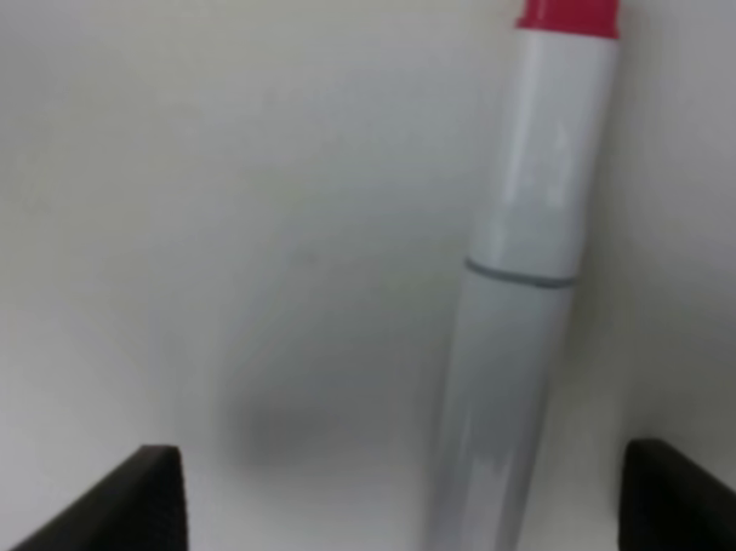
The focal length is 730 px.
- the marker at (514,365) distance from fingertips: 0.03 meters
